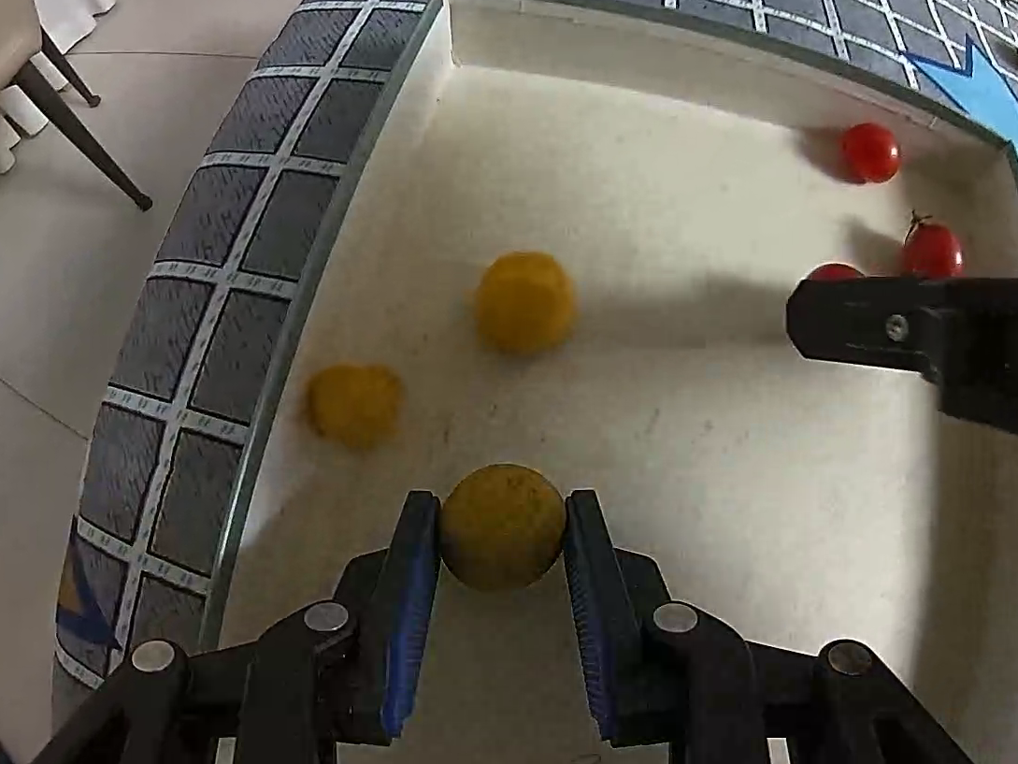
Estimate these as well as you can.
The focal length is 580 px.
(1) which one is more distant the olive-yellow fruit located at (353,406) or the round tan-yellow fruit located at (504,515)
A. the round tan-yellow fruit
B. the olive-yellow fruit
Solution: B
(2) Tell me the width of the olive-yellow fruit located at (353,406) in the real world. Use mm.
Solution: 22 mm
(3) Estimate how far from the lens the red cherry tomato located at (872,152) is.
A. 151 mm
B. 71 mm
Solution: A
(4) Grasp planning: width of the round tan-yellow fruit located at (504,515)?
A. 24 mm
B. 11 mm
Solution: A
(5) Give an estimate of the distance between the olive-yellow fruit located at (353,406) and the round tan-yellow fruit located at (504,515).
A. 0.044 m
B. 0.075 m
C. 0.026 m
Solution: A
